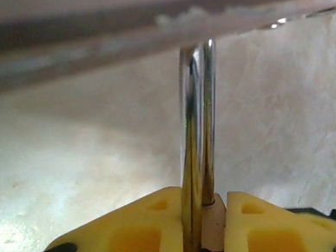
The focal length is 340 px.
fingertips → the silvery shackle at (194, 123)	38 mm
